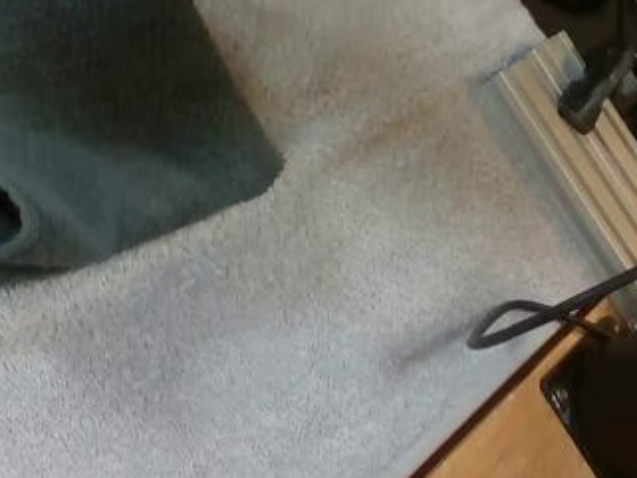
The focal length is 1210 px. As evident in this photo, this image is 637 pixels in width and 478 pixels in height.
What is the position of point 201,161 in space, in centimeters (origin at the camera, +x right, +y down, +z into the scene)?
(-4.8, -3.2, 49.1)

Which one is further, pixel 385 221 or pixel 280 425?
pixel 385 221

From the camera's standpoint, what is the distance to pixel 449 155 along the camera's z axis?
60.6 centimetres

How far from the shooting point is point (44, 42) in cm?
46.8

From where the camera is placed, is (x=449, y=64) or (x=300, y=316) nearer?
(x=300, y=316)

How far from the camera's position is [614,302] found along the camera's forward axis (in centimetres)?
63.0

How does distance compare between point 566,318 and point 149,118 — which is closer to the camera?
point 149,118

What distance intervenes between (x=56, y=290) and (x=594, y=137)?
320mm

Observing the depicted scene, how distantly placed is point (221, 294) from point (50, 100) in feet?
0.333

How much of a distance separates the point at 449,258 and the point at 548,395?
3.15 inches

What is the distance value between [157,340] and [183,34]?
0.452 feet

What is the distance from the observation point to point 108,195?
18.08 inches

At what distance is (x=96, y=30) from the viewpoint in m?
0.486

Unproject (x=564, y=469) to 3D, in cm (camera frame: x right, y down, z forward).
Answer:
(11.4, 10.6, 57.0)

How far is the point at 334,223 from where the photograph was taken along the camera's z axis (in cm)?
53.8

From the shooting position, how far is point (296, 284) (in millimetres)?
510

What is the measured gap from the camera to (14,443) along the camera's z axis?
0.405m

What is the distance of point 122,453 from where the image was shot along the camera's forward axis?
428 mm

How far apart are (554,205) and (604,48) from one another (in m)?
0.103

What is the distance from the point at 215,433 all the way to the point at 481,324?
0.166 m

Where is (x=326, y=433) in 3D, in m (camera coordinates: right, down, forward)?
(0.003, 0.078, 0.490)
